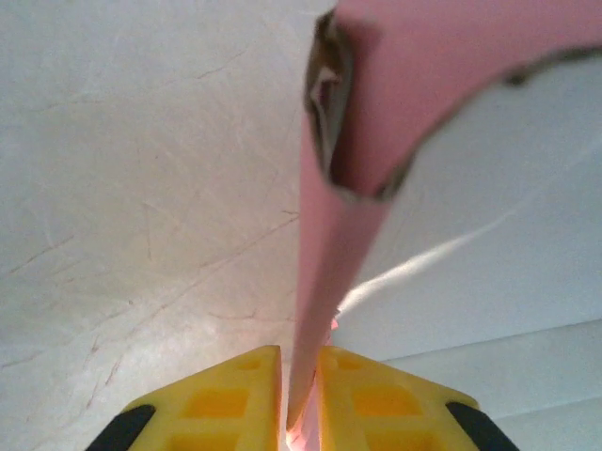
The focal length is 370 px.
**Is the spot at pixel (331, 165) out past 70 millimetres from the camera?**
Yes.

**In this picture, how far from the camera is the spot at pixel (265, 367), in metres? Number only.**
0.08

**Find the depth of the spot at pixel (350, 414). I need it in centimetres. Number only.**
6

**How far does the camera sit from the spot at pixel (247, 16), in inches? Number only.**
4

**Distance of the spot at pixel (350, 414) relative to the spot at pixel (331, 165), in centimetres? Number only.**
8

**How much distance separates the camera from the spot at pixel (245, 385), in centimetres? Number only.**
7

